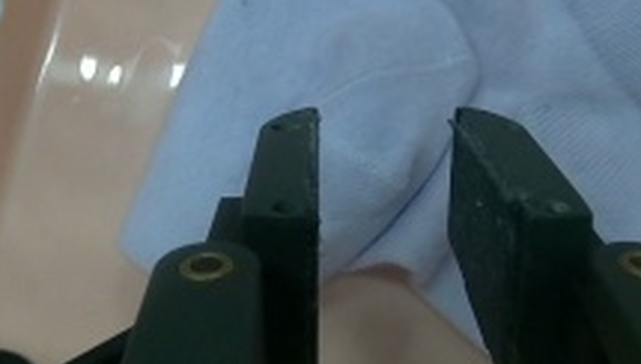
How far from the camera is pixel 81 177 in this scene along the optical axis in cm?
14.8

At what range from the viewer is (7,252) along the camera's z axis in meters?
0.15

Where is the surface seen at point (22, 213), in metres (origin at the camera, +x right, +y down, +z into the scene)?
(-0.067, 0.007, 0.149)

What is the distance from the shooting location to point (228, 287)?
6.7 centimetres

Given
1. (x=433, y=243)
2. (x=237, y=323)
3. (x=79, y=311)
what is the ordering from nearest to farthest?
(x=237, y=323)
(x=433, y=243)
(x=79, y=311)

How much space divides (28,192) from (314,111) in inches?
3.15

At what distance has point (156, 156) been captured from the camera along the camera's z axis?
0.13 meters

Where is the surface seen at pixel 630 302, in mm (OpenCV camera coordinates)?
(30, 12, 64)

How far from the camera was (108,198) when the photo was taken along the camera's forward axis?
146 millimetres

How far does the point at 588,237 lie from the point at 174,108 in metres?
0.09

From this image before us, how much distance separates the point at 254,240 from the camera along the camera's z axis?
2.96 inches

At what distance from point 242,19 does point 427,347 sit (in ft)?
0.24

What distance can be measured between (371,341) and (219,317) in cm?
7.3

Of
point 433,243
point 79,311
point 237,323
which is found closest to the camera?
point 237,323

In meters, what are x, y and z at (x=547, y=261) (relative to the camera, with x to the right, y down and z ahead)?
(0.026, 0.009, 0.074)

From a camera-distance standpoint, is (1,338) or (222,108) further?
(1,338)

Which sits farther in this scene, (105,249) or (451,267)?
(105,249)

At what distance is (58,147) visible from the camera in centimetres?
15.0

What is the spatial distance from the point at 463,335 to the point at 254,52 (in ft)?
0.22

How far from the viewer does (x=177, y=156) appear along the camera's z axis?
0.410ft

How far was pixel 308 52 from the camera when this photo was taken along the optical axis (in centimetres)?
11.8

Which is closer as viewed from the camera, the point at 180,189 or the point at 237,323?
the point at 237,323

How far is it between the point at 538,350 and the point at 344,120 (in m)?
0.05
